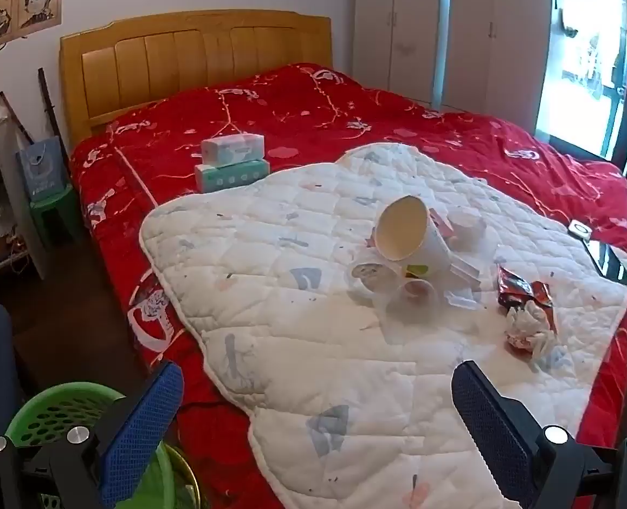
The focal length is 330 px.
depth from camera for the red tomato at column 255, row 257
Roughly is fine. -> Not found.
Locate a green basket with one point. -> column 61, row 408
